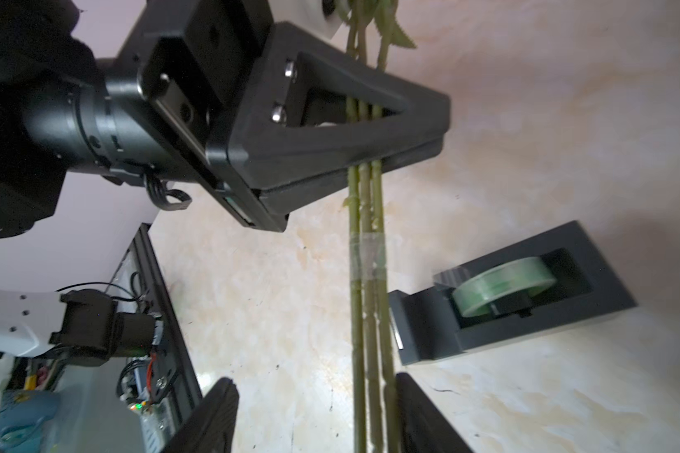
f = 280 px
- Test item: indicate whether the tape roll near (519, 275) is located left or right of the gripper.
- right
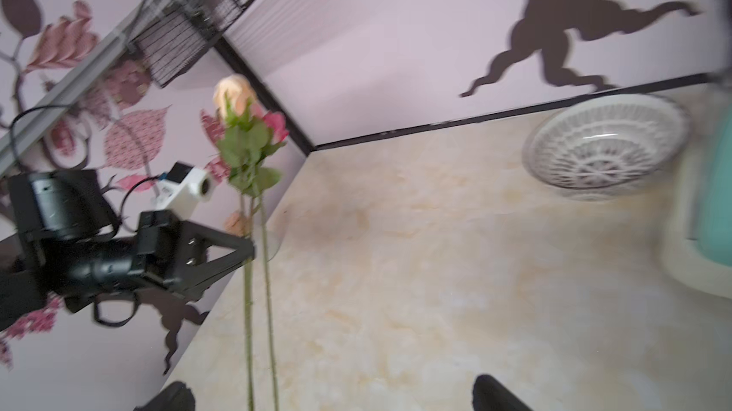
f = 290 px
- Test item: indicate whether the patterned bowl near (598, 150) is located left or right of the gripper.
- right
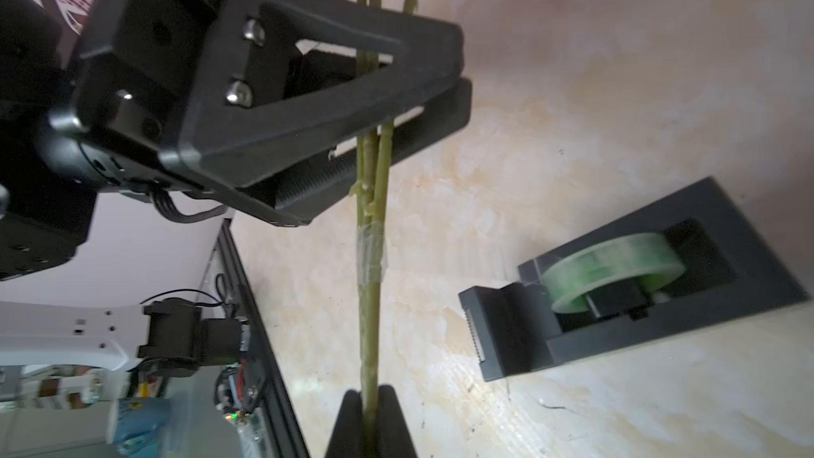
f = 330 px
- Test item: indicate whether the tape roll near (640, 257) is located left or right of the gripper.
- right
